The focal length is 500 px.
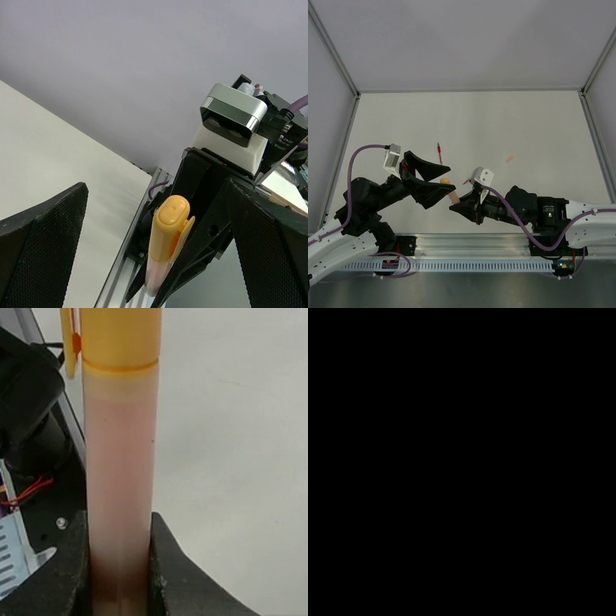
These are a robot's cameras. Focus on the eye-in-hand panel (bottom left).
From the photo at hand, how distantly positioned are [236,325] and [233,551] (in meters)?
0.262

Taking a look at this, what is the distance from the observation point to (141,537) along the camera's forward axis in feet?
0.356

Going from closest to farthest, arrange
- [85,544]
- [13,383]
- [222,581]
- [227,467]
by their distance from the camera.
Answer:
1. [85,544]
2. [13,383]
3. [222,581]
4. [227,467]

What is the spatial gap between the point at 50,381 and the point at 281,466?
0.216 meters

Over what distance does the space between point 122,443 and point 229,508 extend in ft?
1.172

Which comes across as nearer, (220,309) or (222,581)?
(222,581)

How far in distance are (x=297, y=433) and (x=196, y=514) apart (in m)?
0.122

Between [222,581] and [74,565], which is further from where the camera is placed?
[222,581]

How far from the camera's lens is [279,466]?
0.452 meters

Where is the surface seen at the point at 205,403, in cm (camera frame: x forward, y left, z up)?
(50.2, -5.1, 5.8)

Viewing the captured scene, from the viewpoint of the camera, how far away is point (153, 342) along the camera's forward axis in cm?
8.5

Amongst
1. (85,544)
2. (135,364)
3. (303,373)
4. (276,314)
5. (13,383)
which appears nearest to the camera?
(135,364)

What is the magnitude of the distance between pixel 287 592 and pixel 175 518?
0.365 ft

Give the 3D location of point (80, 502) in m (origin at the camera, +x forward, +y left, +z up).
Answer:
(0.459, 0.068, -0.037)

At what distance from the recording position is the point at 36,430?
0.424m

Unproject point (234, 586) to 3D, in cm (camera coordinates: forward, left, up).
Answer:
(40.5, -6.4, -10.0)

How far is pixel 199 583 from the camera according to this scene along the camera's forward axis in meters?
0.094

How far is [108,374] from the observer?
3.36 inches

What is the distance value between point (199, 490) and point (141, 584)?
0.341 meters

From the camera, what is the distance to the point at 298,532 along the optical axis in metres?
0.418

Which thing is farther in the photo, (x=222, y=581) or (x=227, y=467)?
(x=227, y=467)

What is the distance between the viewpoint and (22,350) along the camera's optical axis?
0.390 meters

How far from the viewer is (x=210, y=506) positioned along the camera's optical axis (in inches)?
17.48
